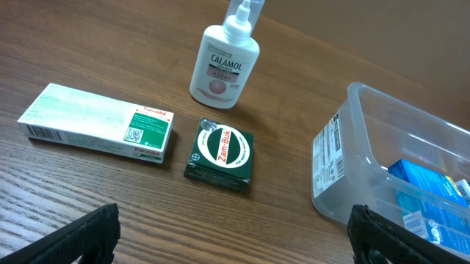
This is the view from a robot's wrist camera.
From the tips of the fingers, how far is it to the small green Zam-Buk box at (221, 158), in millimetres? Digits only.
137
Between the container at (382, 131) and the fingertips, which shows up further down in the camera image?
The fingertips
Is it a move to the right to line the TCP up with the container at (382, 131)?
Yep
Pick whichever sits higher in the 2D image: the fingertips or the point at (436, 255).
The fingertips
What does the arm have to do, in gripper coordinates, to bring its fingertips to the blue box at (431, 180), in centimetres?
right 25.4, down 11.8, forward 17.6
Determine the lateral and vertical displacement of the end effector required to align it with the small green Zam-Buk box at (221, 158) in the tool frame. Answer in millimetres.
left 13, down 52
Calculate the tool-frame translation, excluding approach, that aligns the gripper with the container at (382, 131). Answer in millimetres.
right 191, down 61
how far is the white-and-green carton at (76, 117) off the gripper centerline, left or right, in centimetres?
left 14.0
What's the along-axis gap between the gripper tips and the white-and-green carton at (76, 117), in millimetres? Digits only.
122
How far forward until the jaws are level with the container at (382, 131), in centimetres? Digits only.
20.4
